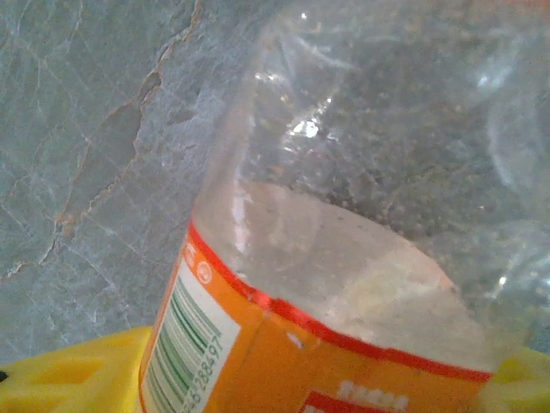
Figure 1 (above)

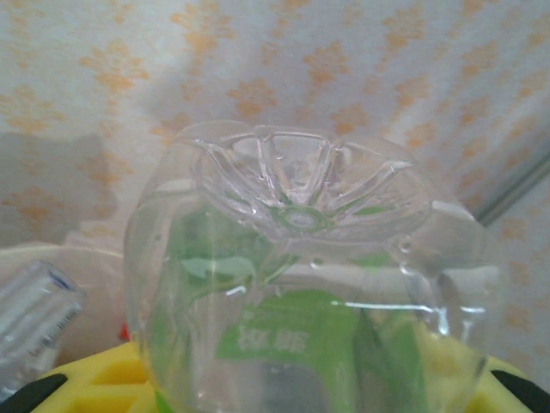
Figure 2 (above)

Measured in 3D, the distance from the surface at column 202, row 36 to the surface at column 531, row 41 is 44.1 centimeters.
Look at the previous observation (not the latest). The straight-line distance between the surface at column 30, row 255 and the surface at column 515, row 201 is 17.3 centimeters.
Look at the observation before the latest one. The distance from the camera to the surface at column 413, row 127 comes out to 8.4 centimeters.
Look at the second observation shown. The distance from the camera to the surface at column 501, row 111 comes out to 53.8 centimeters.
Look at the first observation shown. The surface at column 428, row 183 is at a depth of 8.7 centimeters.
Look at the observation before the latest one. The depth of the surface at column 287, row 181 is 9.7 centimeters.
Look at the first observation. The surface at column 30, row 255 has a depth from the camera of 14.1 centimeters.
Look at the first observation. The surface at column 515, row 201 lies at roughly 8.3 centimeters from the camera.
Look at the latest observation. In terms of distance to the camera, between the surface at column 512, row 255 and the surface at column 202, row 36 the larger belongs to the surface at column 512, row 255.
